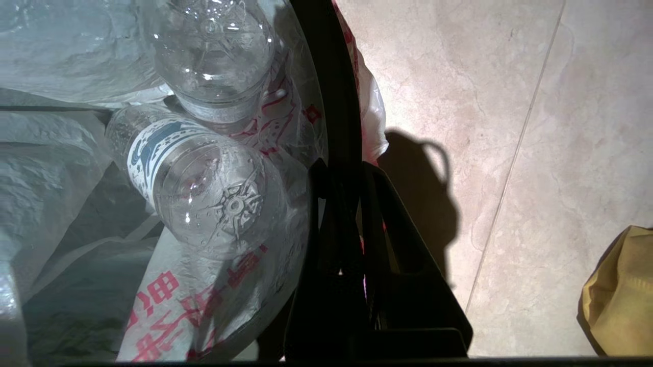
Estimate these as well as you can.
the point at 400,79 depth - 39 centimeters
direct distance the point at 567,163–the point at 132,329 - 49 centimeters
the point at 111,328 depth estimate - 17 centimeters
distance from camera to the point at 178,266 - 18 centimeters
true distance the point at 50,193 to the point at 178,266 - 9 centimeters
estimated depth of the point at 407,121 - 40 centimeters
